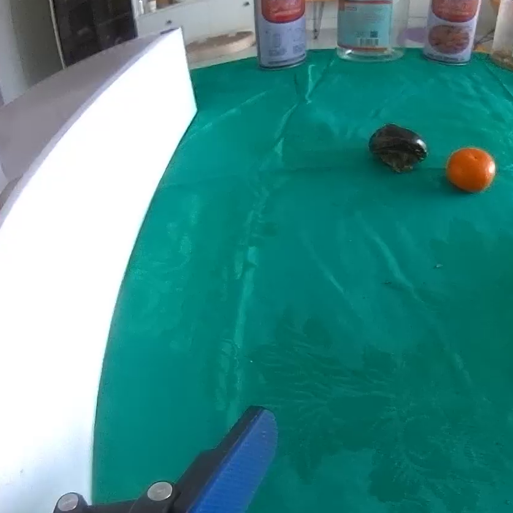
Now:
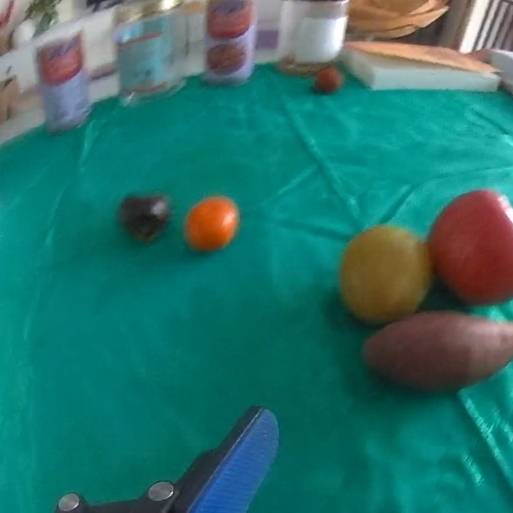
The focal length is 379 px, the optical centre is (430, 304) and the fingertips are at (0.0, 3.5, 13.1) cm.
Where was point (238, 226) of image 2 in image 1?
[493, 178]
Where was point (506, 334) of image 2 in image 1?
out of view
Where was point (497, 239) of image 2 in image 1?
out of view
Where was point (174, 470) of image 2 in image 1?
[426, 368]
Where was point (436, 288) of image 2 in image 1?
out of view
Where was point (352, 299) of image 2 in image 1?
out of view
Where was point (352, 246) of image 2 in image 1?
out of view
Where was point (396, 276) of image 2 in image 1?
out of view
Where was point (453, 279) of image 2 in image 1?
out of view
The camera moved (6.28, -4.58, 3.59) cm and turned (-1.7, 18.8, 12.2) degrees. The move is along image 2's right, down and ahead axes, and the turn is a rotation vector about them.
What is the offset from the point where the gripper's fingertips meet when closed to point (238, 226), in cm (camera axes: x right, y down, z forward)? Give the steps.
Match in image 1: (493, 178)
Lens distortion: too large to triangulate
Depth ≈ 22.5 cm
Right of the camera ≈ -12.8 cm
Down from the camera ≈ -5.2 cm
From the fingertips = (right, down, depth) − fingertips = (-12.8, -5.2, 22.5) − (0.0, 3.5, 13.1) = (-12.8, -8.7, 9.4) cm
If I closed now, would that point be between the fingertips? no
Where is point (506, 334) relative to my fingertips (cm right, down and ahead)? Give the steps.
Match in image 1: out of view, so can't triangulate
Depth ≈ 18.9 cm
Right of the camera = (x − centre x) × depth / focal length = (506 − 430) × 18.9 / 379 = 3.8 cm
Down from the camera = (y − centre y) × depth / focal length = (334 − 304) × 18.9 / 379 = 1.5 cm
From the fingertips = (right, down, depth) − fingertips = (3.8, 1.5, 18.9) − (0.0, 3.5, 13.1) = (3.8, -2.0, 5.8) cm
If I closed now, would that point be between the fingertips? no
